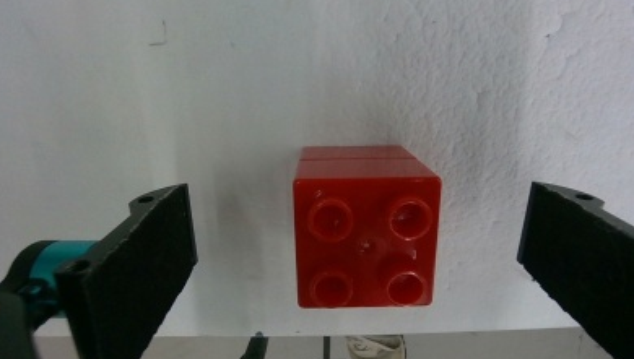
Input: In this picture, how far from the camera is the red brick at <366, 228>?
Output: The camera is 7.6 cm from the red brick at <366, 228>.
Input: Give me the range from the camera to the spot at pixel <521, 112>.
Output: The camera is 11.2 cm from the spot at pixel <521, 112>.
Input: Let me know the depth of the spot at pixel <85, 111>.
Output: The depth is 10.9 cm.
